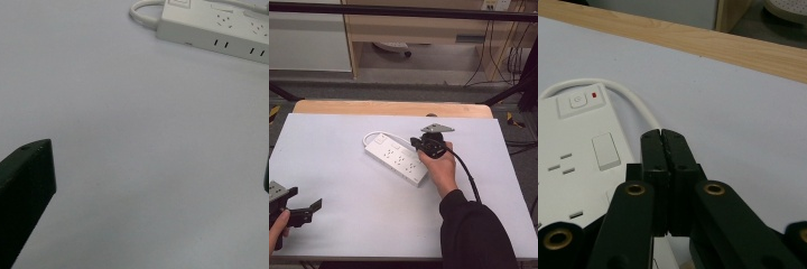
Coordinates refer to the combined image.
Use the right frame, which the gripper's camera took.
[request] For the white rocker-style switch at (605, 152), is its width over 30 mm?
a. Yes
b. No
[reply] b
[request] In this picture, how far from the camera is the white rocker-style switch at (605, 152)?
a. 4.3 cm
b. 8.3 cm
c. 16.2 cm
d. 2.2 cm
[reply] c
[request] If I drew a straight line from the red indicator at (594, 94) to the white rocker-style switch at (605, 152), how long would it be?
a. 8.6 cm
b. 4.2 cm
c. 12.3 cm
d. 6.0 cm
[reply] d
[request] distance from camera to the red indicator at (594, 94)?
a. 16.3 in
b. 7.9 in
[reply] b
